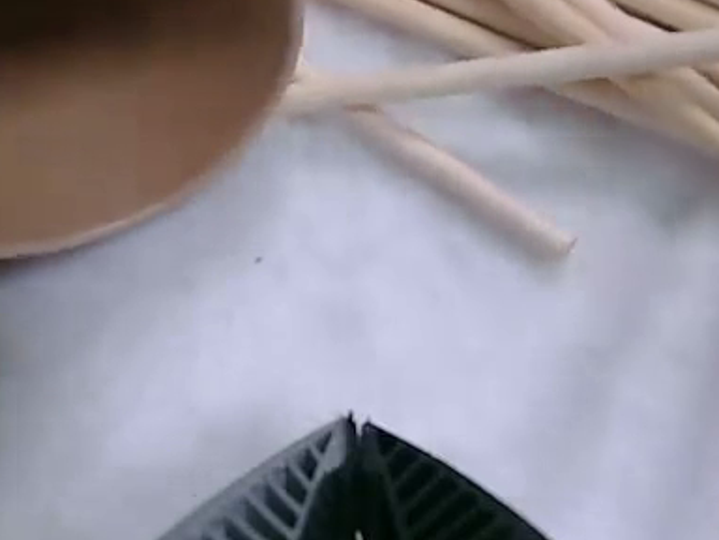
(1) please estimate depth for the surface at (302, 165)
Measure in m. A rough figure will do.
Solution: 0.16 metres
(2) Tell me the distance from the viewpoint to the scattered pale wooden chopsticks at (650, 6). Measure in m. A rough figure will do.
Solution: 0.15 metres
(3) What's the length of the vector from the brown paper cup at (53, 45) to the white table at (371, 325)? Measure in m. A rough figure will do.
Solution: 0.08 metres
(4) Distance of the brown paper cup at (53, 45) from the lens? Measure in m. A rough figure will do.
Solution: 0.16 metres
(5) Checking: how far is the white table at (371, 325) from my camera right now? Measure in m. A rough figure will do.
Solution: 0.15 metres
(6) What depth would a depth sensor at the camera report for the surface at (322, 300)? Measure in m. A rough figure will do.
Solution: 0.15 metres
